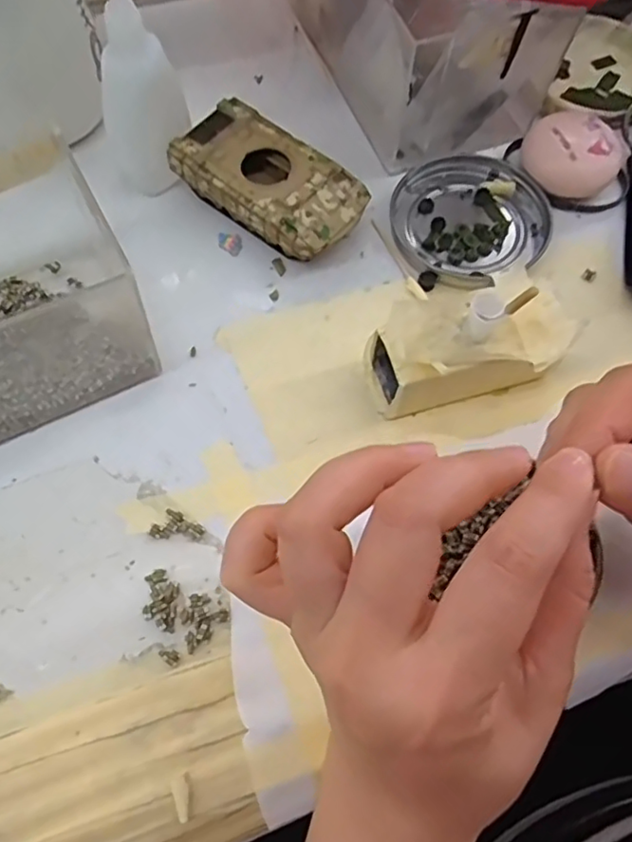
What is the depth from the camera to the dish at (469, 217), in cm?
30.9
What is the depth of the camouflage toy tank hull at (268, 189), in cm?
30.4
